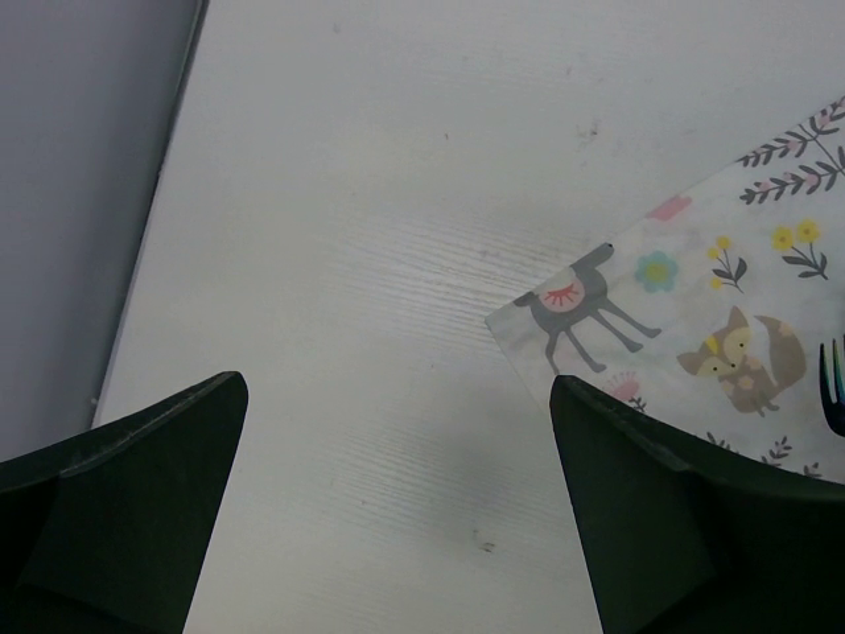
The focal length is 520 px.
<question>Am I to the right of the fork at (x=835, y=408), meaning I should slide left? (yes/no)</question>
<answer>no</answer>
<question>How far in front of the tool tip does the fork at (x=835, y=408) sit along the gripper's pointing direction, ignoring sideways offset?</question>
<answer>about 7.3 cm</answer>
